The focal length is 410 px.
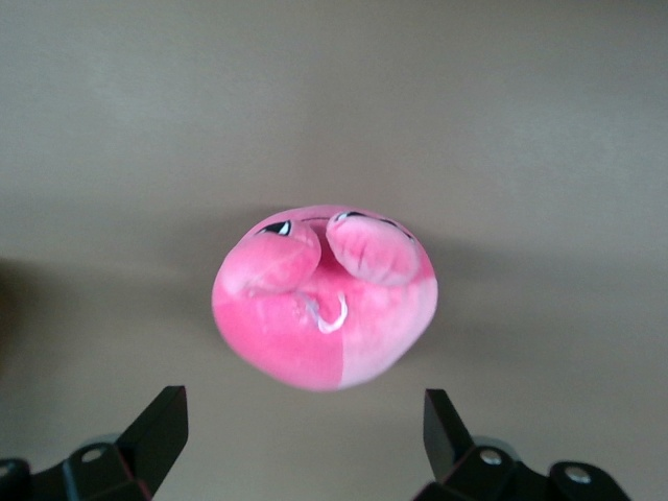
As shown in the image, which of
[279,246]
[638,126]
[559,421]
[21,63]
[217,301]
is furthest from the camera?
[559,421]

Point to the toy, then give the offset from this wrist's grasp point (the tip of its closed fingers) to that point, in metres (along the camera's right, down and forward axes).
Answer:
(325, 297), offset (0.004, -0.031, 0.092)

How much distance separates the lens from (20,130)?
0.368 meters

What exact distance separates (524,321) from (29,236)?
0.505 metres

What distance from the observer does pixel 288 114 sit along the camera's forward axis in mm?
373

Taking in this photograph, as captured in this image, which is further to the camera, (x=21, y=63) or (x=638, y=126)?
(x=638, y=126)

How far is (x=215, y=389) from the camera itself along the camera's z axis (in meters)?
0.429

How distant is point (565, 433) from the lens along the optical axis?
455 millimetres

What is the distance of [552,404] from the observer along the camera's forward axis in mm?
446

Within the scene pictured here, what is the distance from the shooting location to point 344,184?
38.9cm

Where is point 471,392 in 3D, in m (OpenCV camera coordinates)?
(0.147, 0.154, 0.440)

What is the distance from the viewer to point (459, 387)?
0.438 metres

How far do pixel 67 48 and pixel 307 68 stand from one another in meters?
0.213

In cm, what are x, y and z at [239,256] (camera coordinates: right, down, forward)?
(-5.2, 0.2, 21.7)

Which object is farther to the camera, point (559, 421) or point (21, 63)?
point (559, 421)

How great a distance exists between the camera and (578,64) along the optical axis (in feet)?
1.225

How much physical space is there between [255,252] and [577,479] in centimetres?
16.4

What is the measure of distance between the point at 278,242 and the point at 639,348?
1.436ft
